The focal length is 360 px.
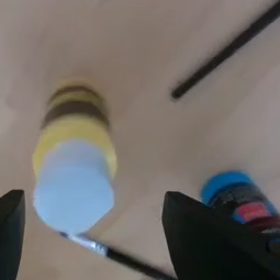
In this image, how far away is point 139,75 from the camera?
20.1cm

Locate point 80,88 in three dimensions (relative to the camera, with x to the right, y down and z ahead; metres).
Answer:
(-0.034, -0.029, 0.199)

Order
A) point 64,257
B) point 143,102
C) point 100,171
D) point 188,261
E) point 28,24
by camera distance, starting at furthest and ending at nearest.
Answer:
point 64,257 → point 143,102 → point 28,24 → point 100,171 → point 188,261

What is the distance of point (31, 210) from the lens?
22.7 cm

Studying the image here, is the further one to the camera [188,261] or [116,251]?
[116,251]

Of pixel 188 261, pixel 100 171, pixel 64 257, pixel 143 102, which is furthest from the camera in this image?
pixel 64 257

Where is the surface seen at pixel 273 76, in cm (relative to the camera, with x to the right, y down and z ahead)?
(7.0, -3.5, 21.4)

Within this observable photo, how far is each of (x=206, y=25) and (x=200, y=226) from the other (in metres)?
0.136

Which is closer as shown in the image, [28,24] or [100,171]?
[100,171]

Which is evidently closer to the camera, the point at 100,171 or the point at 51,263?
the point at 100,171

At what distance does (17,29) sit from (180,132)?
0.110 meters

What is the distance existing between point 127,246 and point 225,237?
180mm

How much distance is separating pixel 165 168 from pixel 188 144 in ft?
0.067

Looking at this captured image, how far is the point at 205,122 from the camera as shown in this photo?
0.719ft

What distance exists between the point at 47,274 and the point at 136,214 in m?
0.082

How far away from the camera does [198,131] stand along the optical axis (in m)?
0.221

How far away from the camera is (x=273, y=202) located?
0.818 feet

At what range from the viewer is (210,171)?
0.233 metres

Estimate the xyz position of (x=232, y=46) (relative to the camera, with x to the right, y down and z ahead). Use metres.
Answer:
(0.047, -0.049, 0.202)

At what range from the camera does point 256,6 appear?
19.7 centimetres

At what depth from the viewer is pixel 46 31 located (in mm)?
184

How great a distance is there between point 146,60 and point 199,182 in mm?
86

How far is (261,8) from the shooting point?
19.7cm
